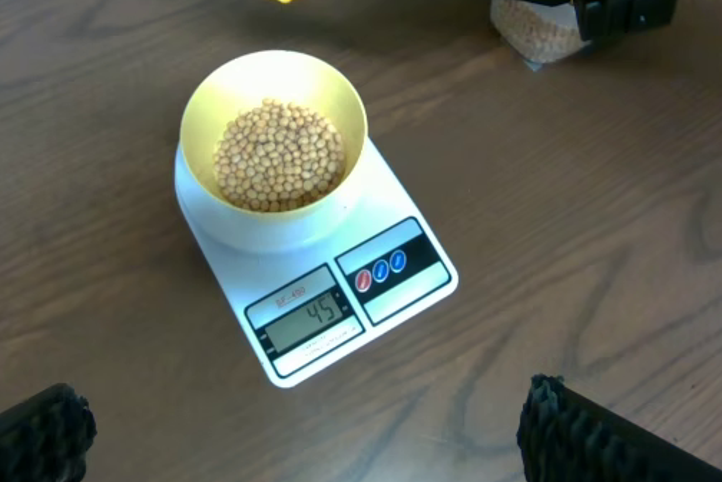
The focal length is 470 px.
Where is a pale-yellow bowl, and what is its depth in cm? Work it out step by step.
Location: (290, 76)
Edges: (188, 104), (357, 161)
Span in the image = sqrt((357 - 188)^2 + (161 - 104)^2) = 178 px
Real span: about 11.7 cm
Depth = focal length * real span / span in the image = 470 * 11.7 / 178 = 30.9 cm
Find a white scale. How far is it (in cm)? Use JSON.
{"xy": [321, 296], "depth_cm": 32.7}
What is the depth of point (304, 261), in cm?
33.1
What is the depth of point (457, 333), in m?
0.33
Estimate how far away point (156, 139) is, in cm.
39.3
